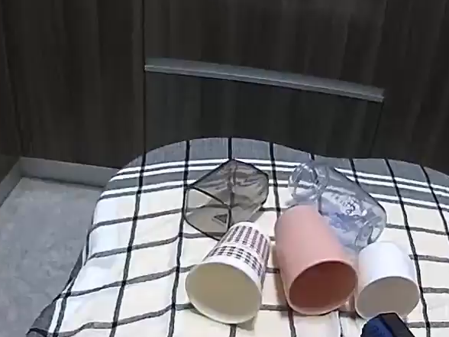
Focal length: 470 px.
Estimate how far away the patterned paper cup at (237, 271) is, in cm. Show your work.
Actual size ≈ 6.7 cm
Opposite edges: (195, 264), (265, 277)
Apparent size = √((265 − 195)² + (277 − 264)²) = 71 px
Depth = focal length × actual size / apparent size = 470 × 6.7 / 71 = 44.4 cm
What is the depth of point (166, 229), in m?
0.55
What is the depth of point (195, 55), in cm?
109.8
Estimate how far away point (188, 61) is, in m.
1.11
